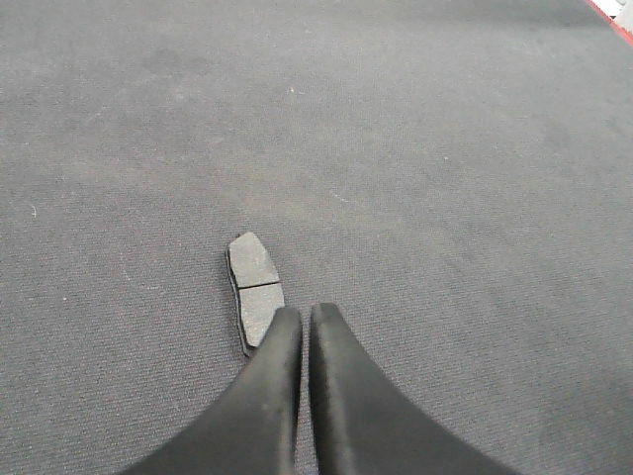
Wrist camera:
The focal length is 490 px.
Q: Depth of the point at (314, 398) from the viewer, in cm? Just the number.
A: 10.7
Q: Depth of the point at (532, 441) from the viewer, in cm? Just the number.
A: 35.2
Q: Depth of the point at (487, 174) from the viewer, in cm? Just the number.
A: 51.4
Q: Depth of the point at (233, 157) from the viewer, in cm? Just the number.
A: 45.1
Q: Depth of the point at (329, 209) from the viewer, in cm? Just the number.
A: 44.0
